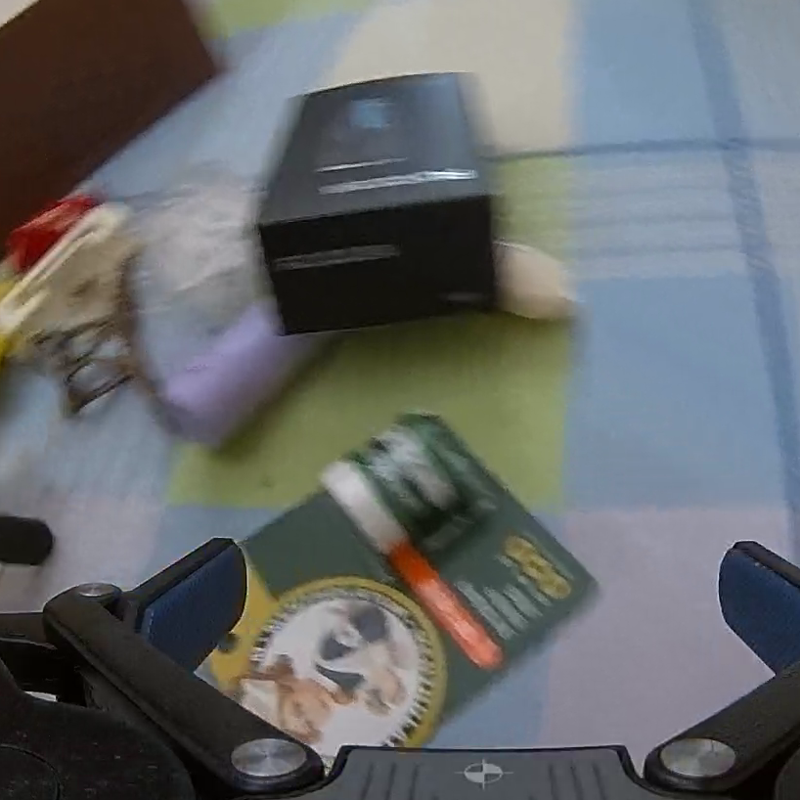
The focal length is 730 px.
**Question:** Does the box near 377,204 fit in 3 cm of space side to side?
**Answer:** no

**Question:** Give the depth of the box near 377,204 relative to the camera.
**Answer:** Roughly 22.0 cm.

